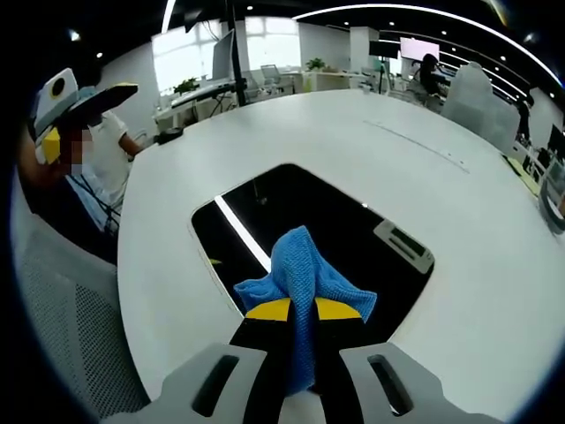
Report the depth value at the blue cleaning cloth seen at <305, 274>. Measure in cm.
around 11.5cm
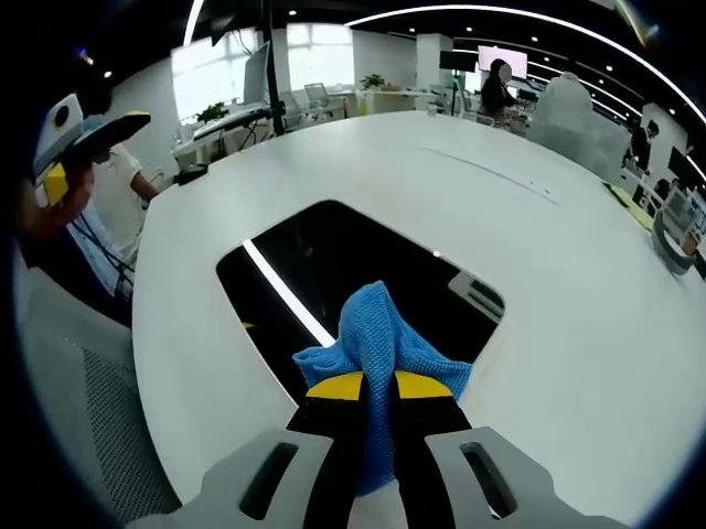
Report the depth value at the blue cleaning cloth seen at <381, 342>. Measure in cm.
around 11.6cm
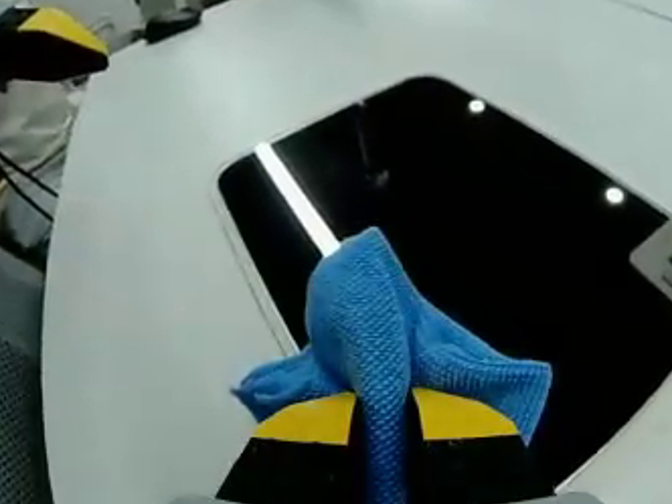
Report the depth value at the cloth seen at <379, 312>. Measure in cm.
around 12.4cm
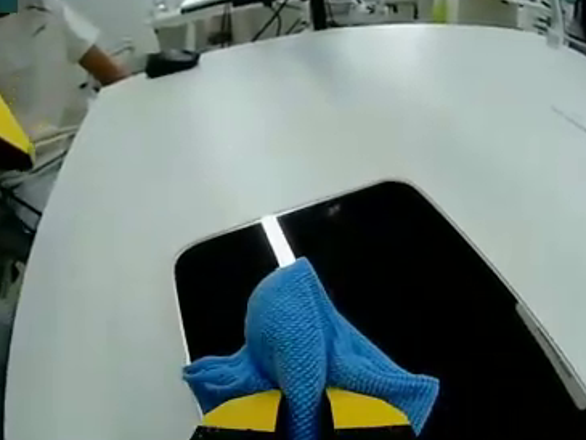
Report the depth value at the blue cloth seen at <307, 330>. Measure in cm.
around 11.8cm
